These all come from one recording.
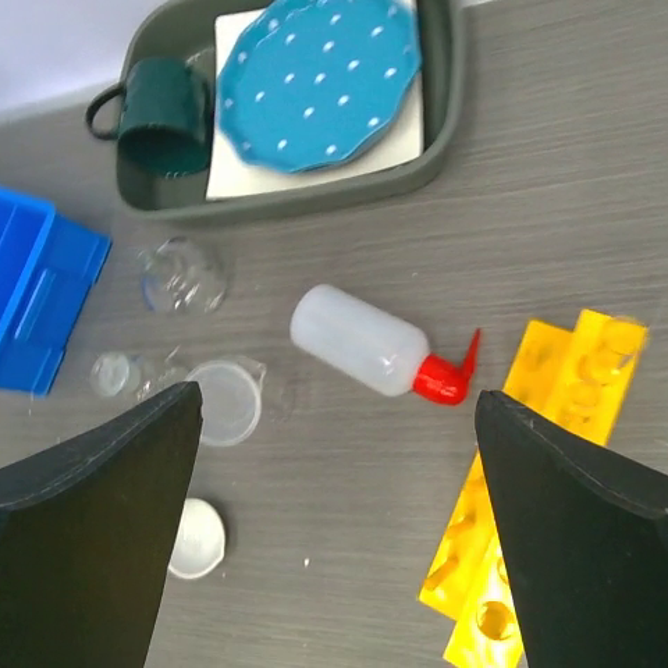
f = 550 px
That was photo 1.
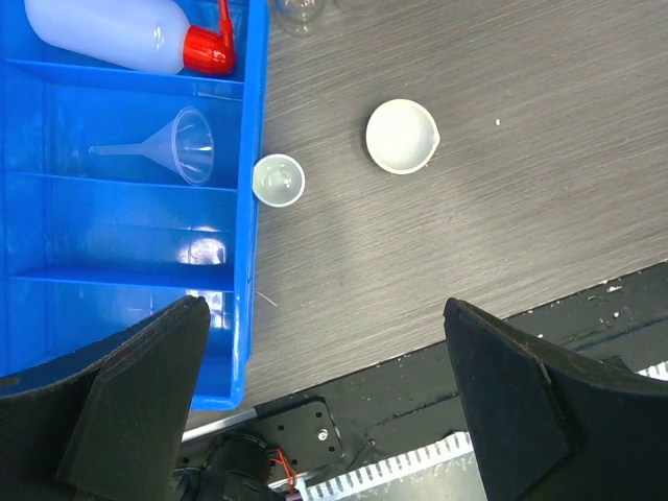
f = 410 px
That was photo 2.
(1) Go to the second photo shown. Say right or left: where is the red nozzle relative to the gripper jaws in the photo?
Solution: left
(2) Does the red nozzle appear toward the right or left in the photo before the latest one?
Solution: right
